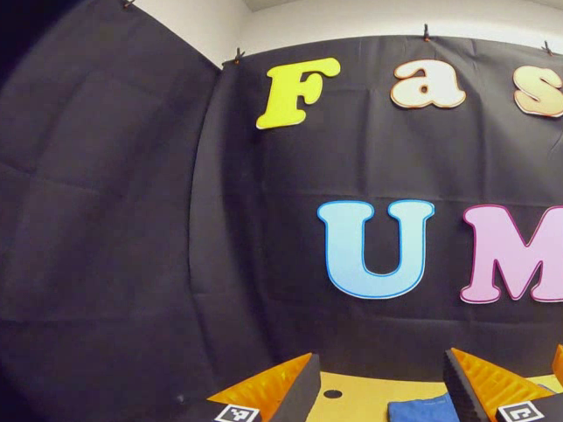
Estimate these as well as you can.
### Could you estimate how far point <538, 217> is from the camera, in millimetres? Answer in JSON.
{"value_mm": 496}

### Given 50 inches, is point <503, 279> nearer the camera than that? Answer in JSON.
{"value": true}

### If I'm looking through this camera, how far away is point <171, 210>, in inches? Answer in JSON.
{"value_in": 33.9}

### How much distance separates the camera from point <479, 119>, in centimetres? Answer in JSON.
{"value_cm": 60.9}

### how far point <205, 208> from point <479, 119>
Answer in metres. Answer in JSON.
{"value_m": 0.910}

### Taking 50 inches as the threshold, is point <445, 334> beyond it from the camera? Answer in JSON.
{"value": false}

